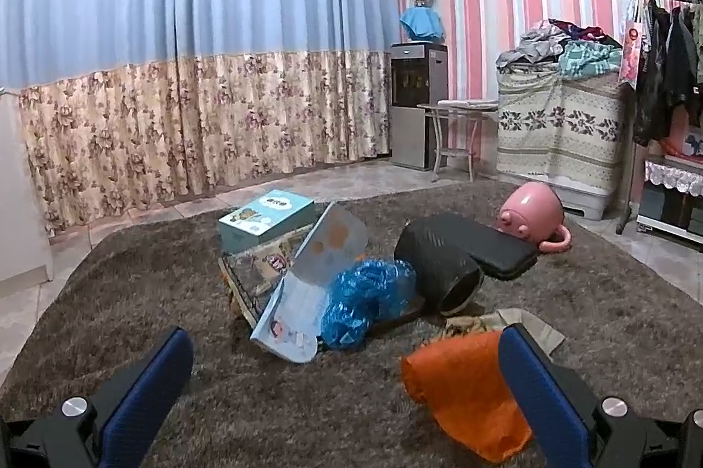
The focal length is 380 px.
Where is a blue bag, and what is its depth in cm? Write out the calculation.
Pixel: (367, 293)
Edges: (320, 327), (412, 268)
Apparent size = √((412 − 320)² + (327 − 268)²) = 109 px
True size ≈ 9.5 cm
Depth = focal length × true size / apparent size = 380 × 9.5 / 109 = 33.1 cm
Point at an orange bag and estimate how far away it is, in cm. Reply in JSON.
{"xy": [464, 400], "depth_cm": 20.6}
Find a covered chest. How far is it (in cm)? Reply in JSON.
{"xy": [561, 130], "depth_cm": 178.8}
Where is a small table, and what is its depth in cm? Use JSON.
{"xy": [462, 109], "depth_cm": 244.2}
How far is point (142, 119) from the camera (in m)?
1.980
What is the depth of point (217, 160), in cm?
239.1
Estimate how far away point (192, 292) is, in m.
0.371
